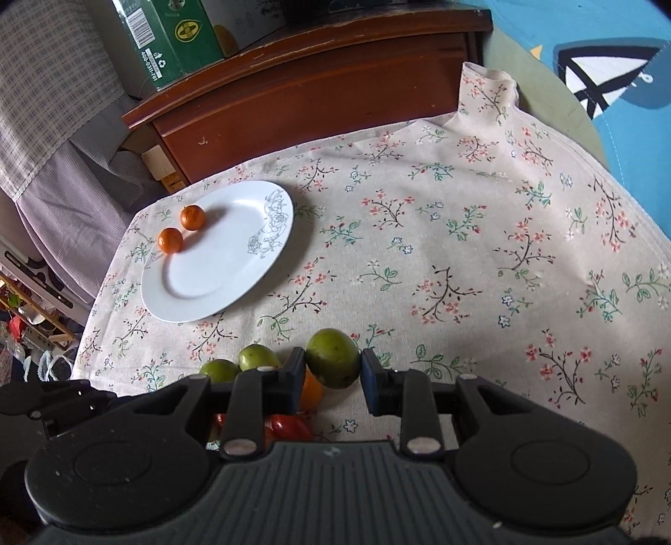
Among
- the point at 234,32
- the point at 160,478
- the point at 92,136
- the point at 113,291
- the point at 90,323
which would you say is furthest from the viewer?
the point at 92,136

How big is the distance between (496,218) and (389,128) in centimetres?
20.2

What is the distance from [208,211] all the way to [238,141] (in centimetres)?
10.9

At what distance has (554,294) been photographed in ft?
0.655

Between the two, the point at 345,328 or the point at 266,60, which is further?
the point at 266,60

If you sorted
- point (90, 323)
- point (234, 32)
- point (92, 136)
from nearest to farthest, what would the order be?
point (234, 32)
point (90, 323)
point (92, 136)

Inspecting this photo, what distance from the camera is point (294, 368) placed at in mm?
117

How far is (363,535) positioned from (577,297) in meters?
0.247

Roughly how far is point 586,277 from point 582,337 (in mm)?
57

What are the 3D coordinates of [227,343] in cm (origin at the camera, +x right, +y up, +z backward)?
(-9.2, -5.4, -26.3)

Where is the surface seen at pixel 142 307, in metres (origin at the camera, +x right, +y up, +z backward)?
(-0.228, -0.031, -0.328)

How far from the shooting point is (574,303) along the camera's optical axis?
190 mm

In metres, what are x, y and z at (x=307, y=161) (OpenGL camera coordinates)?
(-0.030, 0.153, -0.375)

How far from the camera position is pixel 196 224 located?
0.362m

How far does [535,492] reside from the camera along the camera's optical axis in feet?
0.122

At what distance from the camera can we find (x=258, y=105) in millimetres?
353

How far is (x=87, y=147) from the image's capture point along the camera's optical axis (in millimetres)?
436

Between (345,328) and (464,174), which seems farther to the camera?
(464,174)

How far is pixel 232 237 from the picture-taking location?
344 millimetres

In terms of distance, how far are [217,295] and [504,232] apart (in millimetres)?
277

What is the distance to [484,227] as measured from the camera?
0.858 feet

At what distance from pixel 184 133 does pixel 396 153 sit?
29.6cm
